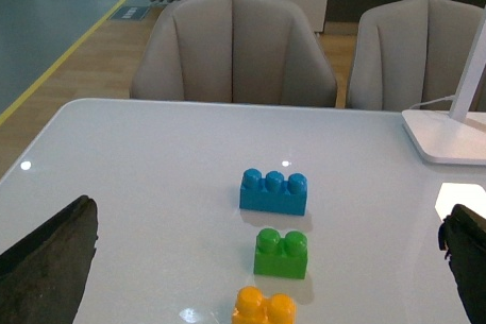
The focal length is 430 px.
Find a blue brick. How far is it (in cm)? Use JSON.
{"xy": [269, 193], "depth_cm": 59.9}
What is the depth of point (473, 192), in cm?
67.5
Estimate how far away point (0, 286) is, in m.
0.068
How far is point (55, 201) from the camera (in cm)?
64.5
